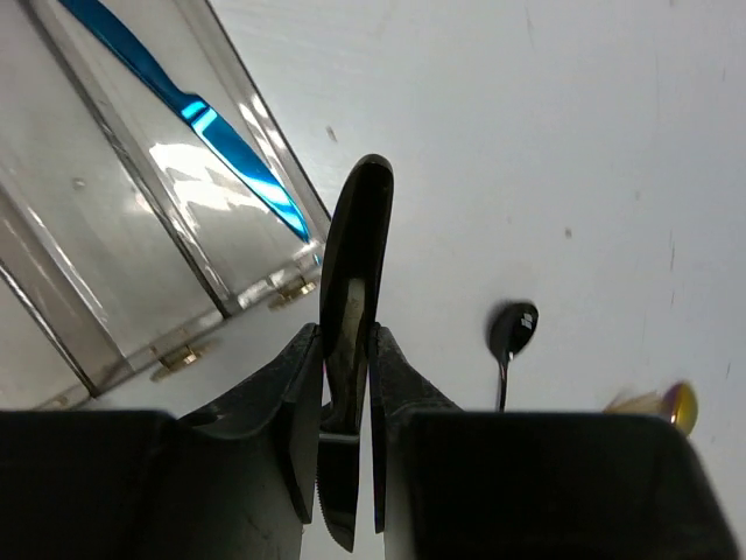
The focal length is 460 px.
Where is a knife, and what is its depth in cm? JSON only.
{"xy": [190, 107], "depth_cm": 28.7}
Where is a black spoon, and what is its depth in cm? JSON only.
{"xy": [514, 323], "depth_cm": 34.9}
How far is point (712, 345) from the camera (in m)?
0.423
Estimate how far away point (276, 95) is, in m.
0.303
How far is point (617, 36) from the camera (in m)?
0.358
